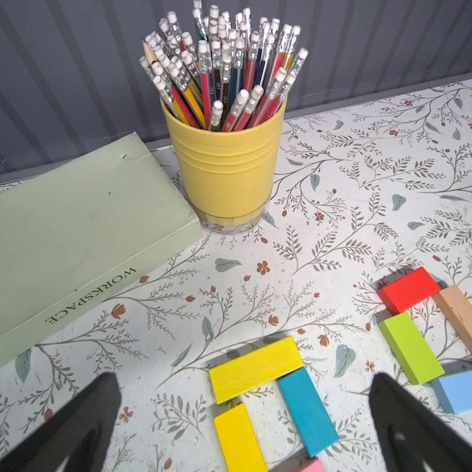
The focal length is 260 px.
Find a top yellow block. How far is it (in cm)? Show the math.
Position in the image: (273, 361)
Endpoints: (212, 387), (298, 351)
Size in the image = √((298 - 212)² + (387 - 351)²) = 93 px
True size ≈ 8.9 cm
Distance from the camera = focal length × true size / size in the image = 260 × 8.9 / 93 = 24.9 cm
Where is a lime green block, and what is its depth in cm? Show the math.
Position in the image: (414, 354)
Endpoints: (396, 357), (425, 341)
Size in the image = √((425 - 396)² + (357 - 341)²) = 33 px
True size ≈ 3.3 cm
Distance from the camera = focal length × true size / size in the image = 260 × 3.3 / 33 = 26.0 cm
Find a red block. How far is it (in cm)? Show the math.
Position in the image: (417, 286)
Endpoints: (385, 304), (431, 277)
Size in the image = √((431 - 385)² + (304 - 277)²) = 53 px
True size ≈ 6.3 cm
Distance from the camera = focal length × true size / size in the image = 260 × 6.3 / 53 = 30.9 cm
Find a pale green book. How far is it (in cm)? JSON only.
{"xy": [24, 259], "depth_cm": 28.3}
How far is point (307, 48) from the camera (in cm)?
42.8
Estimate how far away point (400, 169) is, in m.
0.41
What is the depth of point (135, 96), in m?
0.40
